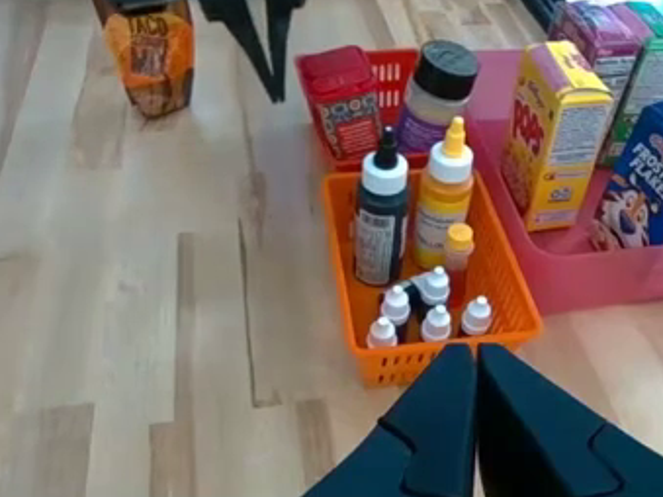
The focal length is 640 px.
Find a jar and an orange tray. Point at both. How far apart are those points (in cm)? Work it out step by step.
Jar: at (444, 73), depth: about 43.4 cm
Orange tray: at (394, 366), depth: about 37.2 cm
Offset in the image plane: about 19.4 cm
Depth offset = 43.4 - 37.2 = 6.2 cm
Straight-line distance = sqrt(offset in the image plane^2 + depth offset^2) = sqrt(19.4^2 + 6.2^2) = 20.4 cm
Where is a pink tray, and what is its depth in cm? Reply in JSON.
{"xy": [579, 278], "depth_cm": 42.2}
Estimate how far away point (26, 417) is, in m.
0.356
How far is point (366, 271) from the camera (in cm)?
43.1
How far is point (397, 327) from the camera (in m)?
0.389
